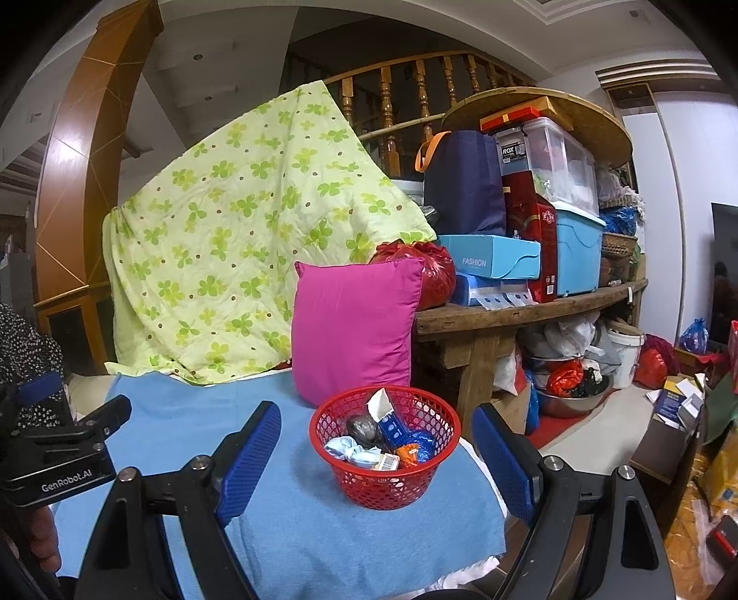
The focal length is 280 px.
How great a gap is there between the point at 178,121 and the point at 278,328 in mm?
3443

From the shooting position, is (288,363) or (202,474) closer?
(202,474)

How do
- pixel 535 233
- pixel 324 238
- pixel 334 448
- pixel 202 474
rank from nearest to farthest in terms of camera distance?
pixel 202 474
pixel 334 448
pixel 535 233
pixel 324 238

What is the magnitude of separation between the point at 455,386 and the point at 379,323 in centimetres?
49.5

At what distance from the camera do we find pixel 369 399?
21.46 inches

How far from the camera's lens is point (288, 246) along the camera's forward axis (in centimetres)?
98.8

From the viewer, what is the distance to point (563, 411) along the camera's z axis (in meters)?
1.109

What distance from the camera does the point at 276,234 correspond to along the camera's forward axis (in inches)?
43.13

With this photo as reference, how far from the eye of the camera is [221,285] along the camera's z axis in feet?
3.624

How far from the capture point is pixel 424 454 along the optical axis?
433mm

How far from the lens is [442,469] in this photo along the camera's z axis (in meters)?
0.488

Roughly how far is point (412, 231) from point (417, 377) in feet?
1.840

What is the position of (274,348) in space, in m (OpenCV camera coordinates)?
(-0.402, 0.094, 1.107)

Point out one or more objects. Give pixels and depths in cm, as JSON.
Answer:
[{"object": "pink pillow", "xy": [352, 328], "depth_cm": 58.5}, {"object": "blue towel", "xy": [285, 522], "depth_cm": 36.3}]

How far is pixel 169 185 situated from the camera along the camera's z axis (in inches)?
37.54

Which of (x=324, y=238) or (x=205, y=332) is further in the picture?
(x=205, y=332)

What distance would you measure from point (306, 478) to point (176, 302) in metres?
0.989

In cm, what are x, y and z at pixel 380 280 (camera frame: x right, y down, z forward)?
(1.4, -8.9, 56.2)
